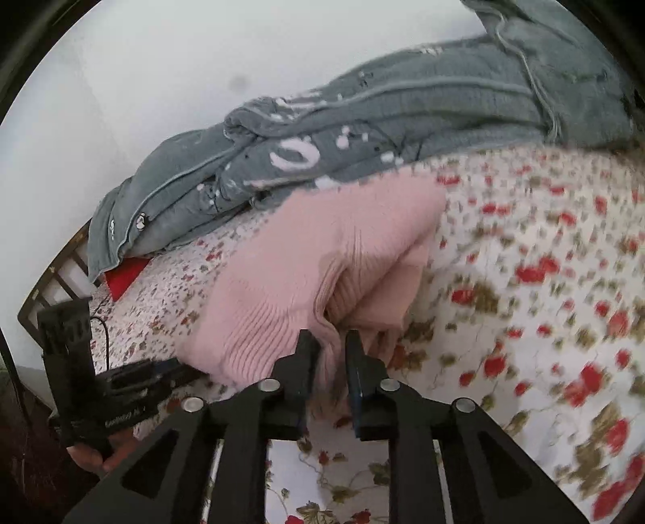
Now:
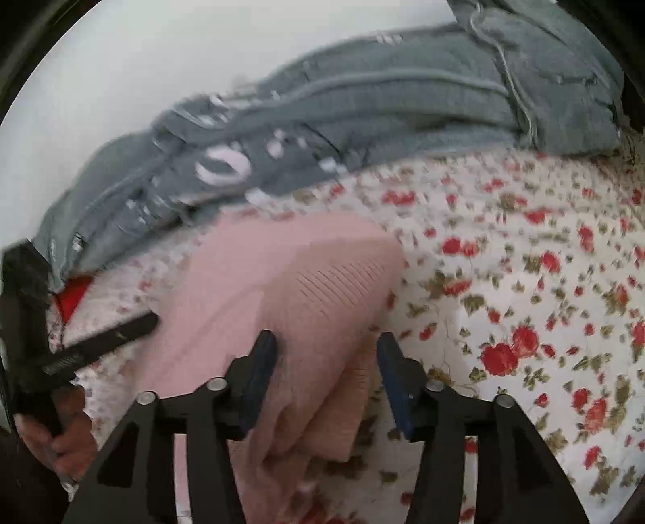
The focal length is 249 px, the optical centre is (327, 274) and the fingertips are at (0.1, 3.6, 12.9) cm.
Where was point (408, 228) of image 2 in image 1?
[455, 199]
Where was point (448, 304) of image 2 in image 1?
[487, 241]
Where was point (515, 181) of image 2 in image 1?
[542, 167]
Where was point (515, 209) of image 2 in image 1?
[540, 185]
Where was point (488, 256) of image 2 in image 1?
[517, 213]
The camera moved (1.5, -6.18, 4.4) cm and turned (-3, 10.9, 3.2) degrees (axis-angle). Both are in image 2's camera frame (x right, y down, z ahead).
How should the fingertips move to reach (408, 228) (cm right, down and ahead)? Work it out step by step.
In image 1: (455, 199)
Lens distortion: too large to triangulate
Estimated depth ≈ 21.7 cm
Right of the camera ≈ 7.4 cm
Down from the camera ≈ -4.2 cm
Offset = (right, down, depth) - fingertips = (7.4, -4.2, 21.7) - (0.1, 3.6, 12.9) = (7.3, -7.8, 8.8) cm
Between the fingers? no
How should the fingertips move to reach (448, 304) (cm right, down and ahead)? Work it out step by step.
In image 1: (487, 241)
Lens distortion: too large to triangulate
Estimated depth ≈ 14.8 cm
Right of the camera ≈ 7.9 cm
Down from the camera ≈ 2.0 cm
Offset = (right, down, depth) - fingertips = (7.9, 2.0, 14.8) - (0.1, 3.6, 12.9) = (7.8, -1.6, 1.9) cm
Between the fingers? no
